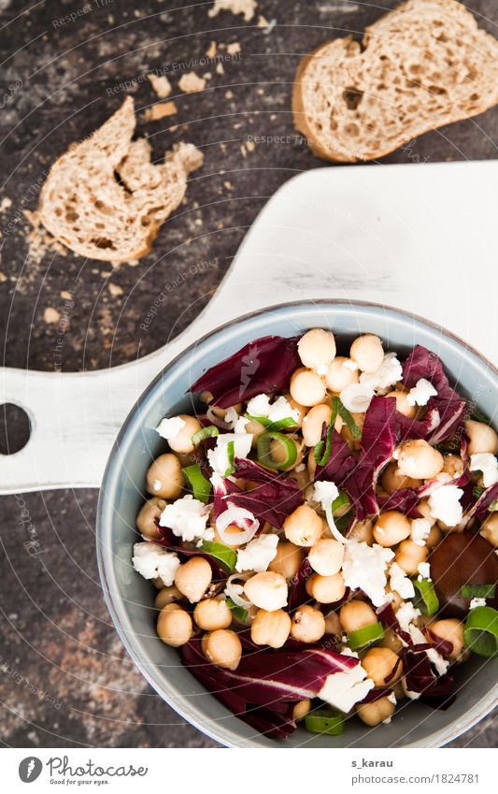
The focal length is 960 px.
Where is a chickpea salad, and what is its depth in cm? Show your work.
Position in the image: (323, 533)
Edges: (320, 732), (326, 331)
Size in the image = sqrt((326 - 320)^2 + (732 - 331)^2) = 401 px
Physical size ≈ 12.0 cm
Distance = focal length * physical size / size in the image = 960 * 12.0 / 401 = 28.7 cm
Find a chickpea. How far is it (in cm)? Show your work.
Position in the image: (419, 459)
Edges: (397, 450), (441, 469)
Size in the image = sqrt((441 - 397)^2 + (469 - 450)^2) = 48 px
Physical size ≈ 1.4 cm
Distance = focal length * physical size / size in the image = 960 * 1.4 / 48 = 28.0 cm
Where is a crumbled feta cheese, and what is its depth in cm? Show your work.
Position in the image: (366, 570)
Edges: (356, 541), (380, 605)
Size in the image = sqrt((380 - 356)^2 + (605 - 541)^2) = 68 px
Physical size ≈ 2.0 cm
Distance = focal length * physical size / size in the image = 960 * 2.0 / 68 = 28.2 cm
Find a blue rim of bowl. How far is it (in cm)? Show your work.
Position in the image: (114, 478)
Edges: (200, 729), (282, 306)
Size in the image = sqrt((282 - 200)^2 + (729 - 306)^2) = 431 px
Physical size ≈ 12.2 cm
Distance = focal length * physical size / size in the image = 960 * 12.2 / 431 = 27.2 cm
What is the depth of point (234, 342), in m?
0.280
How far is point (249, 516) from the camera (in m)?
0.287
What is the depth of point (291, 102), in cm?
33.9
